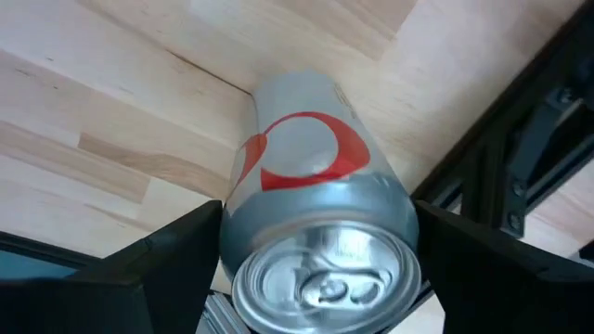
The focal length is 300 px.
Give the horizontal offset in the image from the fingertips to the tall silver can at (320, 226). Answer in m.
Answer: Roughly 0.004 metres to the left for the tall silver can at (320, 226).
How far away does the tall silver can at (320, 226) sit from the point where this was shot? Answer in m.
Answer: It's roughly 0.076 metres from the lens.
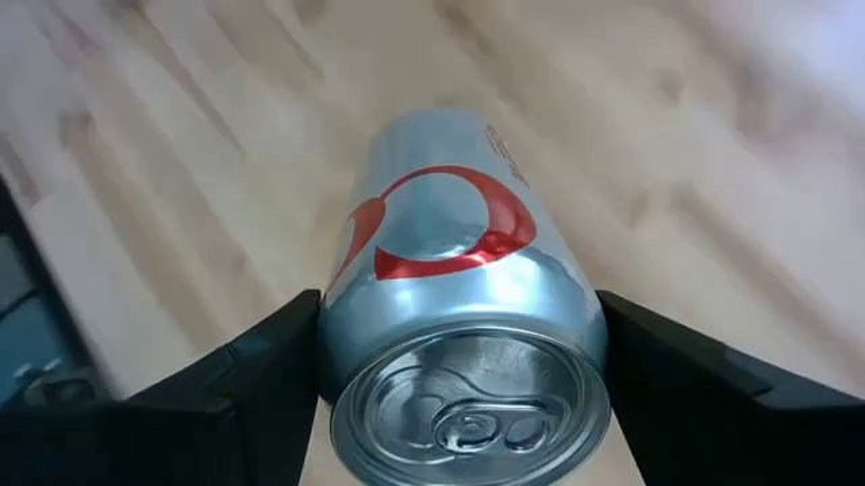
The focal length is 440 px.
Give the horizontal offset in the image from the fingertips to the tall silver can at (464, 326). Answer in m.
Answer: Roughly 0.004 metres to the left for the tall silver can at (464, 326).
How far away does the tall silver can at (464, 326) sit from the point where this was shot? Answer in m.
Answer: It's roughly 0.079 metres from the lens.
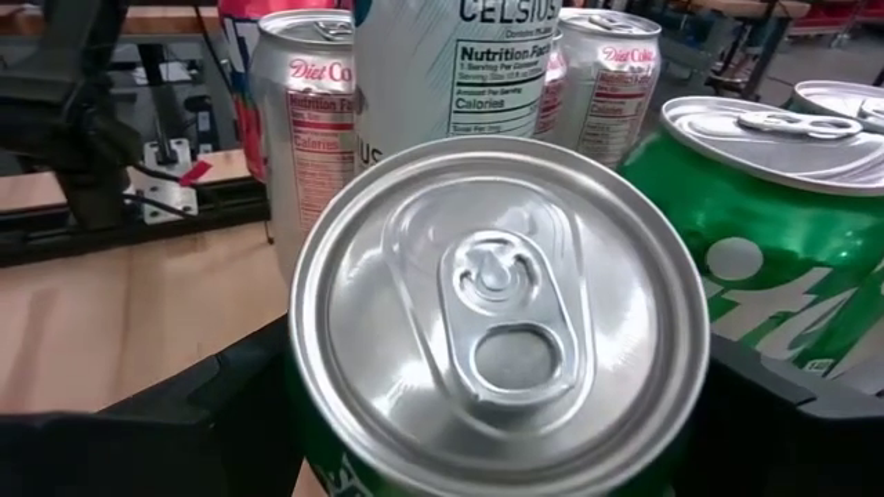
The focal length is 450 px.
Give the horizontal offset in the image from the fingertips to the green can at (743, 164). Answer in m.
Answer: Roughly 0.058 metres to the right for the green can at (743, 164).
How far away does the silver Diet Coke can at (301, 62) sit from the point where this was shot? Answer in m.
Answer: It's roughly 0.153 metres from the lens.
